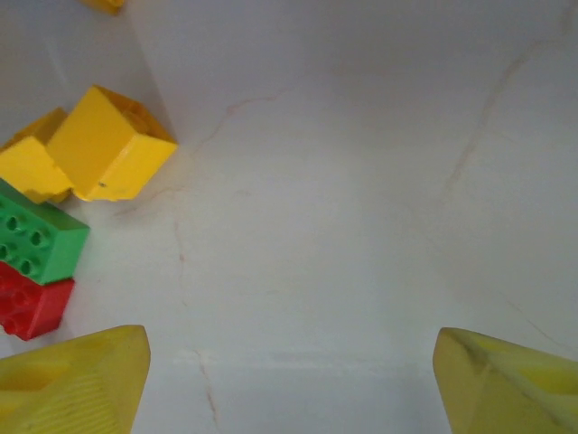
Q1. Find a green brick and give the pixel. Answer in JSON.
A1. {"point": [36, 238]}

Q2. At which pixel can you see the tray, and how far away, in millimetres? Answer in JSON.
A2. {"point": null, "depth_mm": null}

